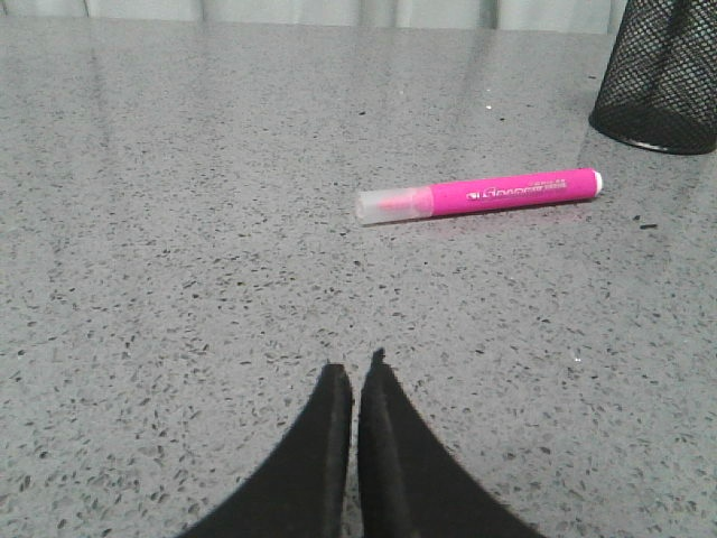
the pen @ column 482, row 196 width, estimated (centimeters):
1.6
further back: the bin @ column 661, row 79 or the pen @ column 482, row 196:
bin
